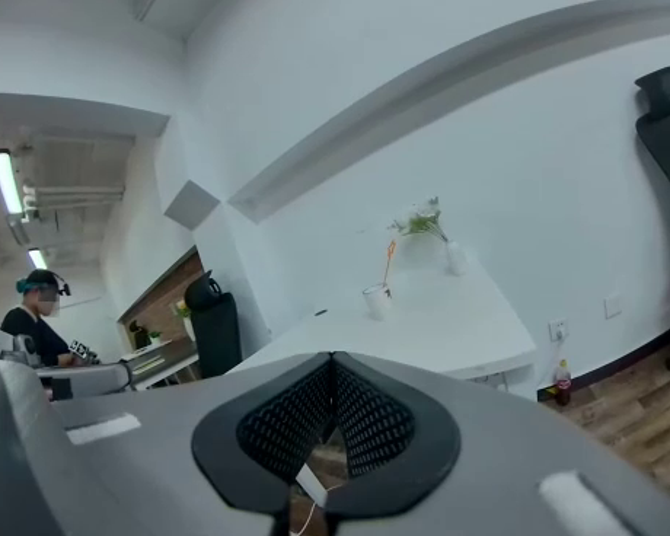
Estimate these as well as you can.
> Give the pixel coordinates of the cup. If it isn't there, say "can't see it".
(376, 300)
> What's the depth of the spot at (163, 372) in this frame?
Approximately 110.3 cm.
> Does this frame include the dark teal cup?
No.
